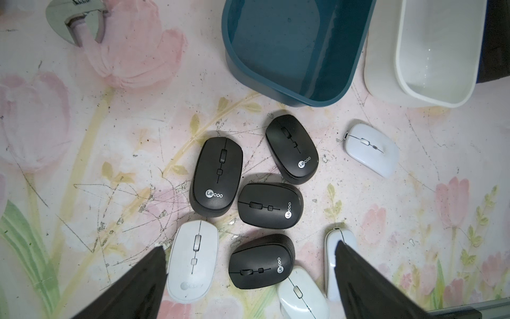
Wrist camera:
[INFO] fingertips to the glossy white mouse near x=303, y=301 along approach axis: 3 inches
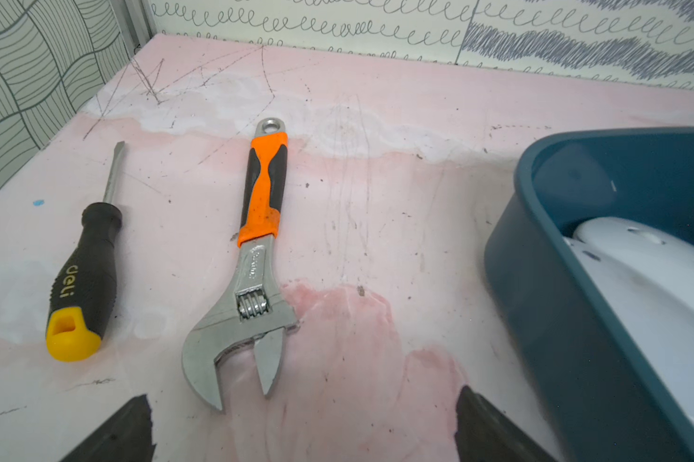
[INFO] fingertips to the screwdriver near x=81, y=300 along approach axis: 2 inches
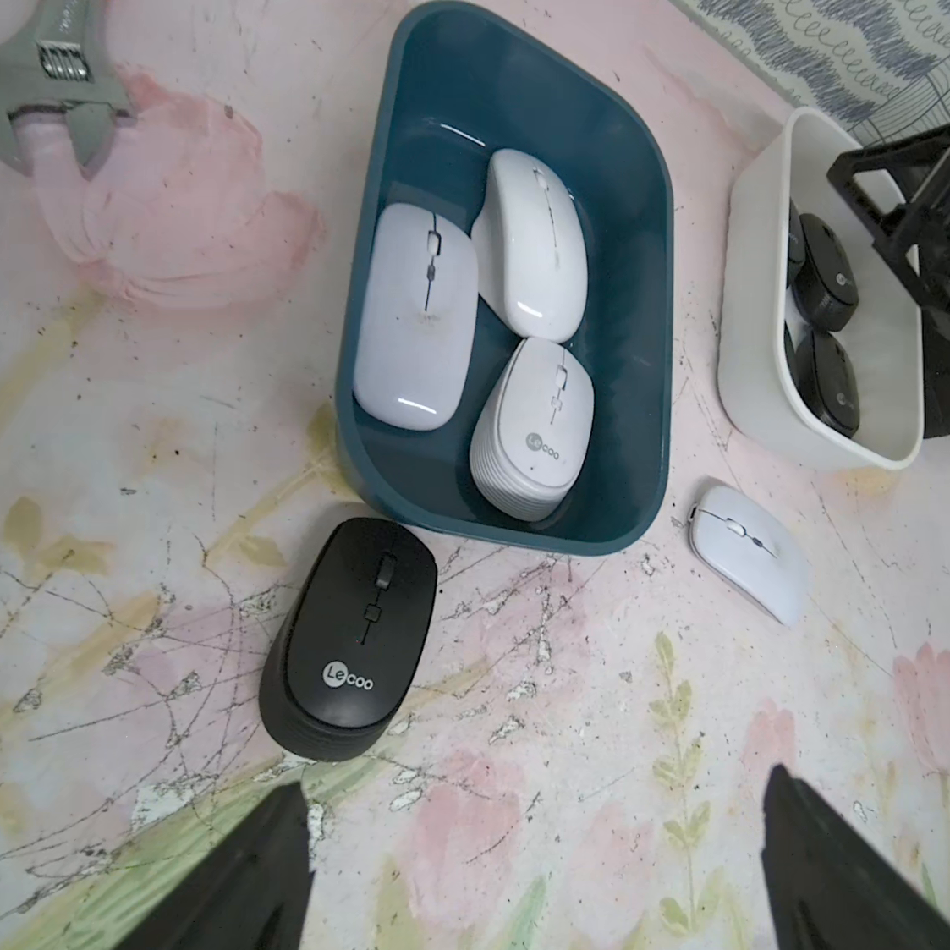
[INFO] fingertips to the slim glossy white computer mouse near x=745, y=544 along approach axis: 10 inches
